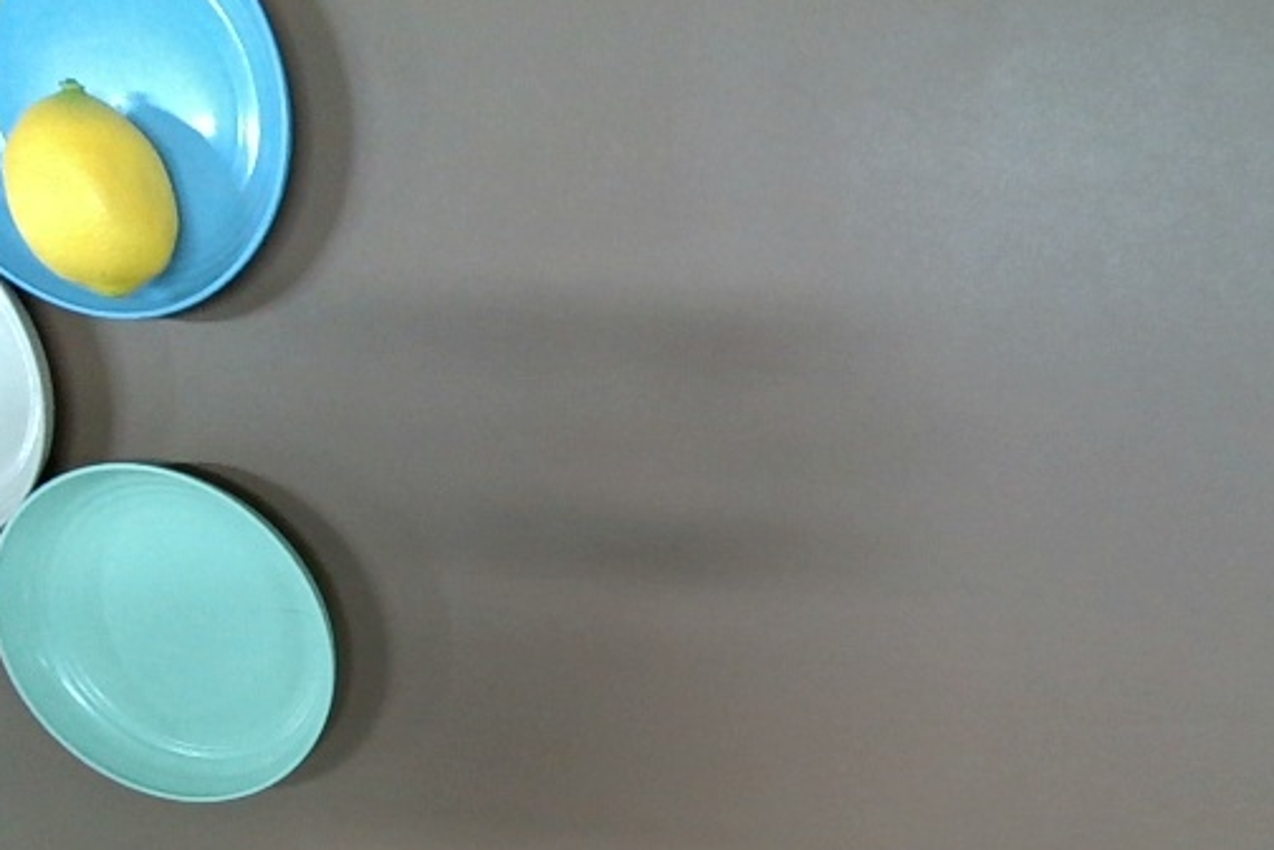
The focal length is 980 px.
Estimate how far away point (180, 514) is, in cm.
52.4
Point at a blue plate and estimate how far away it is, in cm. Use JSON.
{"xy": [213, 59], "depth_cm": 45.5}
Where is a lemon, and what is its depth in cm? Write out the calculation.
Location: (92, 190)
Endpoints: (24, 240), (155, 149)
Span in pixels = √((155 − 24)² + (240 − 149)²) = 160 px
Real span ≈ 6.9 cm
Distance from the camera = focal length × real span / span in pixels = 980 × 6.9 / 160 = 42.3 cm
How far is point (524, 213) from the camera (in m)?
0.465
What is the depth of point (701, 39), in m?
0.433
